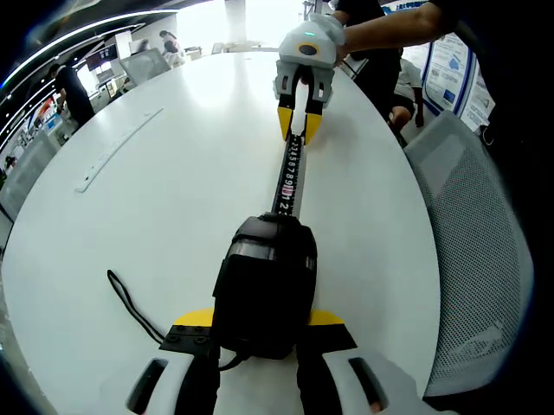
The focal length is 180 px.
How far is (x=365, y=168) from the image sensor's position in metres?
0.243

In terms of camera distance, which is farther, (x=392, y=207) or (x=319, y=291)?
(x=392, y=207)

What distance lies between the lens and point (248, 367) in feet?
0.371

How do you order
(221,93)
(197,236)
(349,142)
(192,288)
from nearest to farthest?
(192,288) → (197,236) → (349,142) → (221,93)

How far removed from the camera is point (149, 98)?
17.01 inches

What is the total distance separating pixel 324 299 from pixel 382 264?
0.077 m

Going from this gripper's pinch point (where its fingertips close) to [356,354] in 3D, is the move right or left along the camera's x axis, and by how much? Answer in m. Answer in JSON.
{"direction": "right", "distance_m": 0.033}

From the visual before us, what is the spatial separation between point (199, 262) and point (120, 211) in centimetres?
14.5

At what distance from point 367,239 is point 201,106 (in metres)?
0.418

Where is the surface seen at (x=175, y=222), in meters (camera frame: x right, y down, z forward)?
(-0.102, 0.004, 0.183)

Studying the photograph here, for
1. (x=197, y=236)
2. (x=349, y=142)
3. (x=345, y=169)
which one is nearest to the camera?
(x=197, y=236)

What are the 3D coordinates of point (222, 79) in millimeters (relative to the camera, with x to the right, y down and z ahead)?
(-158, -475, 480)

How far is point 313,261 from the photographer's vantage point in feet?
0.255

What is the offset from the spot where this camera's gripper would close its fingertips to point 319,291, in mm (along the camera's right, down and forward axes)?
(42, 7, 35)

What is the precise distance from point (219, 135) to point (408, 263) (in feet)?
1.071

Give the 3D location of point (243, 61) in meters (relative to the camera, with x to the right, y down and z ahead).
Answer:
(-0.133, -0.847, 0.713)

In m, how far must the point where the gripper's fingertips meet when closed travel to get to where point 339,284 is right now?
0.074

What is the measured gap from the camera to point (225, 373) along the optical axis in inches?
4.28

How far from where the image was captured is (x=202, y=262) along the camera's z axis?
0.162m

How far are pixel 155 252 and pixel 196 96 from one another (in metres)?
0.439

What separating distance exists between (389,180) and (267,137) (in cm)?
20.1

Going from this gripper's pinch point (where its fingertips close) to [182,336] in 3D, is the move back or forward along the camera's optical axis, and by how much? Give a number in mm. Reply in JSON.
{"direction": "back", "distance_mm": 46}

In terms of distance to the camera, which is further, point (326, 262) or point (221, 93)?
point (221, 93)

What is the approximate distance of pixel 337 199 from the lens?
8.17 inches

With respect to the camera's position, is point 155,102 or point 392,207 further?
point 155,102

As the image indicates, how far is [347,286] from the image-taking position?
0.153 meters

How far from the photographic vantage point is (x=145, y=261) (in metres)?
0.157
